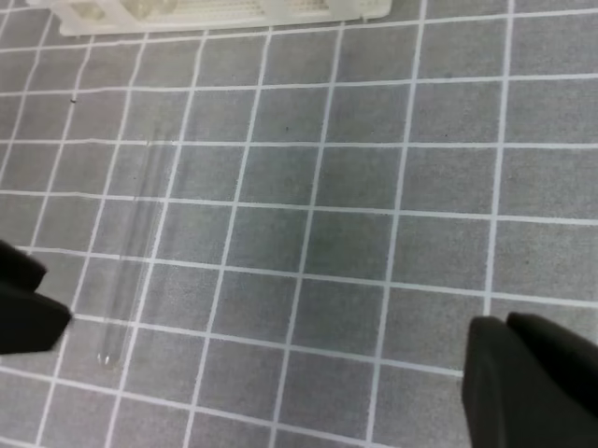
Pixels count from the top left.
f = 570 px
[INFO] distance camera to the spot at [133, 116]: 37.1 centimetres
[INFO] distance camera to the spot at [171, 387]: 30.7 centimetres
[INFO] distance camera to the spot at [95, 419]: 31.8 centimetres
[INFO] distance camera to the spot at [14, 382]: 34.4 centimetres
